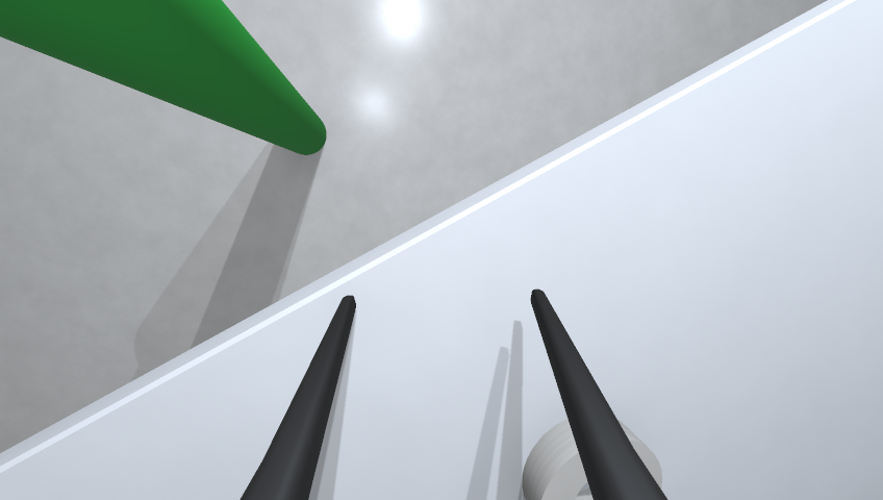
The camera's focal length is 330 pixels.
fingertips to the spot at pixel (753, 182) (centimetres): 17.2
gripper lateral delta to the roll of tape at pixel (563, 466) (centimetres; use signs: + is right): 5.7
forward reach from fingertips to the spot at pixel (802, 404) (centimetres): 0.8
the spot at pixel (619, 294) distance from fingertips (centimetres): 9.4
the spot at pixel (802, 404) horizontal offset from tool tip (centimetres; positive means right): 22.9
